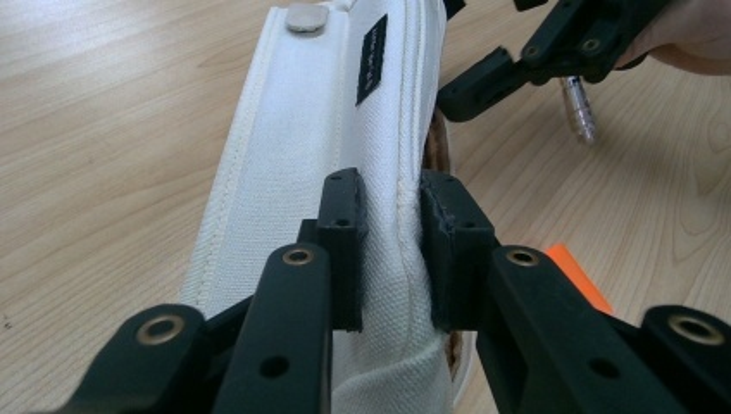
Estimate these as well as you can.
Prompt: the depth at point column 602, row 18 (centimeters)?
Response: Point column 602, row 18 has a depth from the camera of 15.2 cm.

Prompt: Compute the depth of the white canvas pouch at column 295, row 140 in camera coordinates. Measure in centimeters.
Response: The white canvas pouch at column 295, row 140 has a depth from the camera of 19.5 cm.

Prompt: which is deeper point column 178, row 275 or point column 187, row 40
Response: Of point column 178, row 275 and point column 187, row 40, the more remote from the camera is point column 187, row 40.

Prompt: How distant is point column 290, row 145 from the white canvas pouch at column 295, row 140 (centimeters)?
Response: In the real scene, the white canvas pouch at column 295, row 140 and point column 290, row 145 are separated by 0.4 cm, point to point.

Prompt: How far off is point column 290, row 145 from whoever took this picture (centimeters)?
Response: The camera is separated from point column 290, row 145 by 19.4 cm.

